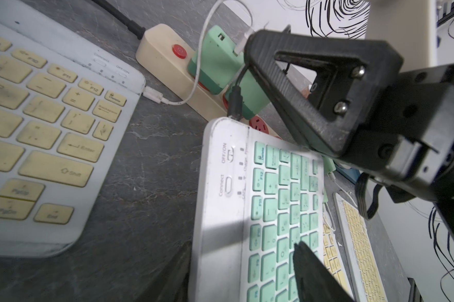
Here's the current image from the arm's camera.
sideways and vertical correction to aim the gripper at the yellow keyboard at 369,288 (centimeters)? right: 23.4, then down: 28.1
What distance is the cream power strip from the robot's fingertips (centimeters)? 17.7
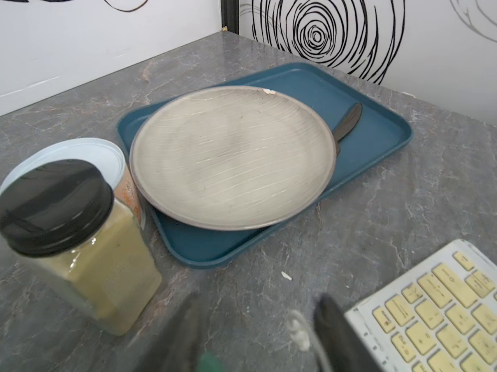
What distance is the blue tray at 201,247 from the robot's fingertips (centimeters)? 12.1
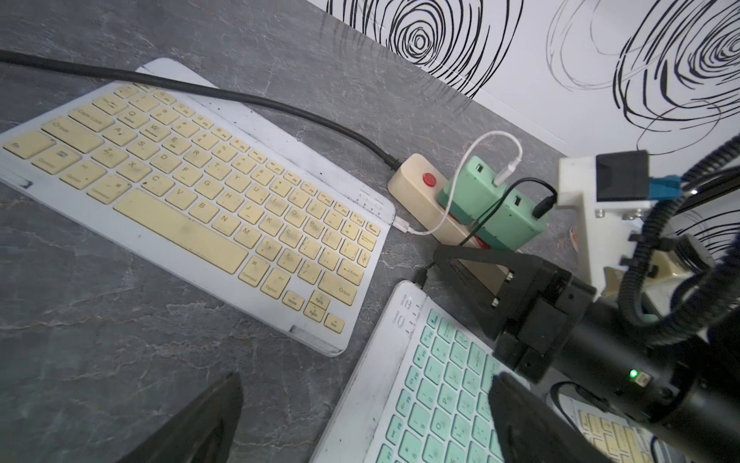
What distance is the yellow keyboard at 132,151 from the robot's fingertips (centimeters)? 21.5
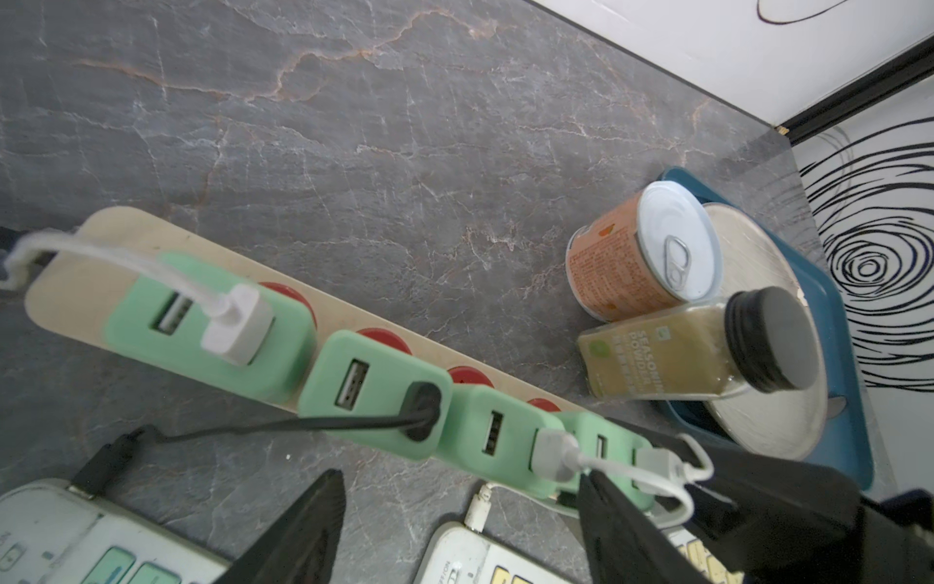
What distance is the green charger at 491,427 from the robot's fingertips (centimeters)? 1.8
